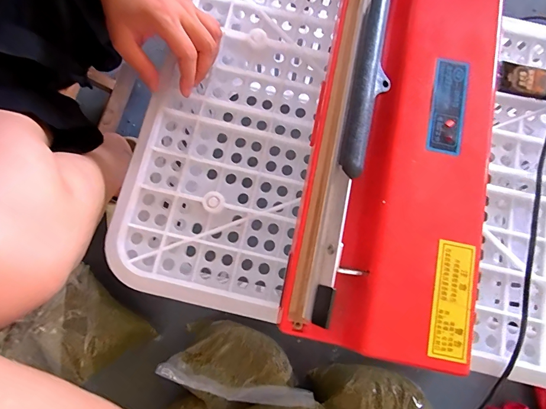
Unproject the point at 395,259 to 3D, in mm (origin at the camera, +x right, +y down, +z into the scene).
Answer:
(98, 44, 269)

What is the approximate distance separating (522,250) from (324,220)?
24.7cm

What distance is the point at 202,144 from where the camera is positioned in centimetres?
38.2

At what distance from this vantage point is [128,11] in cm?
32.9

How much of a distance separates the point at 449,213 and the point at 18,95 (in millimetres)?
428

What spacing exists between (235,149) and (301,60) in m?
0.14

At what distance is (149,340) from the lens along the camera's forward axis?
0.63 m

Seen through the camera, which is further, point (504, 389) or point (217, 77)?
point (504, 389)

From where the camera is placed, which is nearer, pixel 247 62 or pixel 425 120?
pixel 425 120

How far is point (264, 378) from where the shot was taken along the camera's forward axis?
21.13 inches

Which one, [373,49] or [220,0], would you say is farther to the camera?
[220,0]

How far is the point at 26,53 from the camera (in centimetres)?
34.1

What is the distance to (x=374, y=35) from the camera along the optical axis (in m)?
0.29

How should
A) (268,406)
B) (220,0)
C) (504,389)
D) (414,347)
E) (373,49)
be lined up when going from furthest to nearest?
(504,389) > (268,406) > (220,0) > (373,49) > (414,347)

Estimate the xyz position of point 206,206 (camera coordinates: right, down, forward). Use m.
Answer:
(-0.071, 0.002, 0.358)

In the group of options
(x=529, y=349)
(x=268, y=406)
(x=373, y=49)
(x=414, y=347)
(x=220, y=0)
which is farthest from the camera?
(x=268, y=406)

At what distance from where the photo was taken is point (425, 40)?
1.017 feet

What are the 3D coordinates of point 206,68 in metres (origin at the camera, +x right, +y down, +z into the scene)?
(-0.072, -0.147, 0.364)

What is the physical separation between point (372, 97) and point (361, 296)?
0.543 feet

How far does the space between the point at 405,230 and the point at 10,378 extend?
28.3cm

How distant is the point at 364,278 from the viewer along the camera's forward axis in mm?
274

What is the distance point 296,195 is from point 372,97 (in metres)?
0.14

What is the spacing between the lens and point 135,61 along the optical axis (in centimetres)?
35.0
